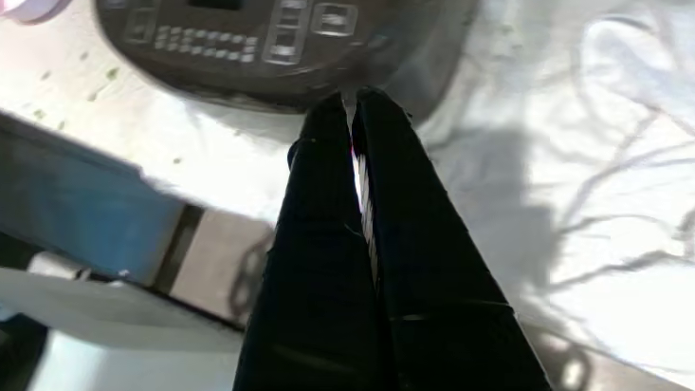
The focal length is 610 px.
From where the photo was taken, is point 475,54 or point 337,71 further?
point 475,54

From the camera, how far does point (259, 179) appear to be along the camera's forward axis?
21.87 inches

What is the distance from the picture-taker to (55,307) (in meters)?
0.353

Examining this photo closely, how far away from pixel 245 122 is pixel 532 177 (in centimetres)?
23.8

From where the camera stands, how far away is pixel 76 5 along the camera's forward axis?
635mm

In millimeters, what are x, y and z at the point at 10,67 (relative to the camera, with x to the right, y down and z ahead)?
(-380, -143, 652)

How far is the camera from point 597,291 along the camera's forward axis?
0.438m

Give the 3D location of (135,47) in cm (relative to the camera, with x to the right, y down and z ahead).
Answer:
(-14.9, -10.3, 41.1)

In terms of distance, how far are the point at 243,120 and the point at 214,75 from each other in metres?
0.123

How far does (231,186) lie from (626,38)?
35.3 centimetres

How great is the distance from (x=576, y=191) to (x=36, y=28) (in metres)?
0.580

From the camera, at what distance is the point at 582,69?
0.480 m

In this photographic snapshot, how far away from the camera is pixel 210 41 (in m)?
0.384

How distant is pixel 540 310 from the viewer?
46.9 cm

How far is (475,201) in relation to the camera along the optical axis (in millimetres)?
494

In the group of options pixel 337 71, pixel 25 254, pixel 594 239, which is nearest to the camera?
pixel 337 71

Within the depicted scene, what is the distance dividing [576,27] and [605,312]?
22.1 cm

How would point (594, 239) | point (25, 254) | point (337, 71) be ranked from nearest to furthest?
point (337, 71) → point (594, 239) → point (25, 254)

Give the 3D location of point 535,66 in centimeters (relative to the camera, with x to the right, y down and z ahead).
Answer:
(15.1, -10.5, 49.8)

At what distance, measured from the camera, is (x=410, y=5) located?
35.1cm

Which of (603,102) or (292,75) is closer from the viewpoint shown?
(292,75)

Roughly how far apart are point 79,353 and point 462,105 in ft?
1.133

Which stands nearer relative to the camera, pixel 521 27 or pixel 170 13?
pixel 170 13
